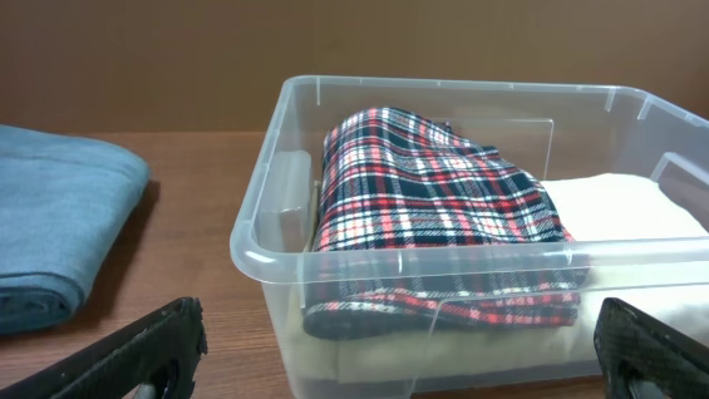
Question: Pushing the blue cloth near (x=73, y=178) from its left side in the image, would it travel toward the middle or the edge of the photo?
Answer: The middle

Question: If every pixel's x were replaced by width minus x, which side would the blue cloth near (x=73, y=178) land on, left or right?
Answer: Right

